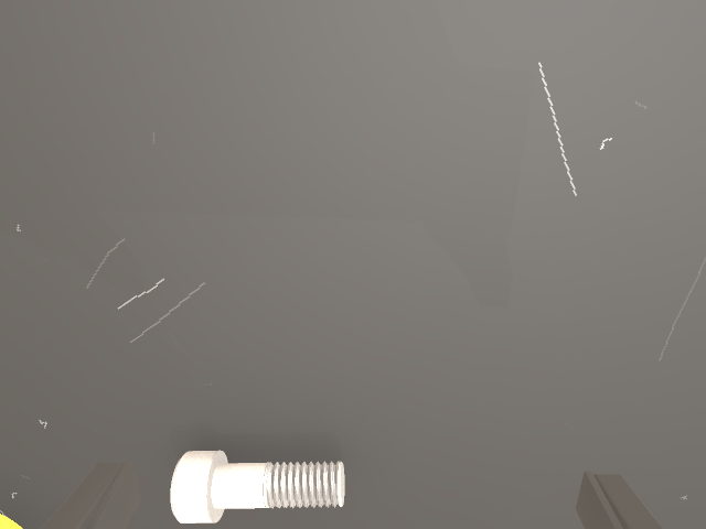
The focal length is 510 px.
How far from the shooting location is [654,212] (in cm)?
15.5

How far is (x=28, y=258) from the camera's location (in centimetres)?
17.1

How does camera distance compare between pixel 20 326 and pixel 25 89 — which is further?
pixel 20 326

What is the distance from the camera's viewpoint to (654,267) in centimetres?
16.2

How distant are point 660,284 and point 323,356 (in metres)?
0.113

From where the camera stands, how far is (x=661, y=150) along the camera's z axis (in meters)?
0.147

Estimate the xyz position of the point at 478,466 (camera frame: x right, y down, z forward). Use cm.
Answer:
(4.8, 7.8, 19.7)

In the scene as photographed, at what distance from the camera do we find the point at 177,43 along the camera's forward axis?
143 mm

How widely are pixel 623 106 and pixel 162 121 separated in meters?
0.132

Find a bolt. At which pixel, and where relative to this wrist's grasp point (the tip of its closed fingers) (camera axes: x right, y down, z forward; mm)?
(248, 486), offset (-38, 26, 58)

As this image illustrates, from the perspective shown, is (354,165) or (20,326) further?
(20,326)

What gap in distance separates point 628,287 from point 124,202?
0.163 m

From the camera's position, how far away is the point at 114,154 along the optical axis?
15.6cm

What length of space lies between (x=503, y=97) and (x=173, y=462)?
180 millimetres

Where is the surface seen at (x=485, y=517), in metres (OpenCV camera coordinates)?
(0.054, 0.102, 0.207)

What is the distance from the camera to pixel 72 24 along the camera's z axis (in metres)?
0.142

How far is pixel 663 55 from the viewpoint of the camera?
138 millimetres

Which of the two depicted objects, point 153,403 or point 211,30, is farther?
point 153,403
